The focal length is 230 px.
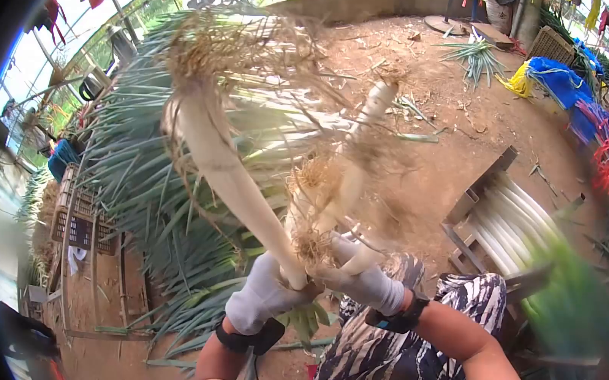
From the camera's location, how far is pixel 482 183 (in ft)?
1.837

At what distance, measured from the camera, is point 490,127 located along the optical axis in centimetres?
90.9

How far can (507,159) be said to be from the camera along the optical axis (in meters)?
0.491

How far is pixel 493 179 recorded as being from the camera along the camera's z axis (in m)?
0.543

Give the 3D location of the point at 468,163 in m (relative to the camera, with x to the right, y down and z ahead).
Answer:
(0.713, -0.134, 0.841)

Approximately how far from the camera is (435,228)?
76.2cm

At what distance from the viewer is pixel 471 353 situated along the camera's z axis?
0.195 m

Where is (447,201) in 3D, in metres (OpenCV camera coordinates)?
(0.561, 0.038, 0.801)

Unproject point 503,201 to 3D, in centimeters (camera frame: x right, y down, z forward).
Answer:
(59.3, 1.9, 51.6)

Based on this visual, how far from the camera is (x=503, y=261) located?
47.0cm

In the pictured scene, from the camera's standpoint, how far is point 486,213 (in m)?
0.543

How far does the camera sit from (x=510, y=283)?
1.431ft
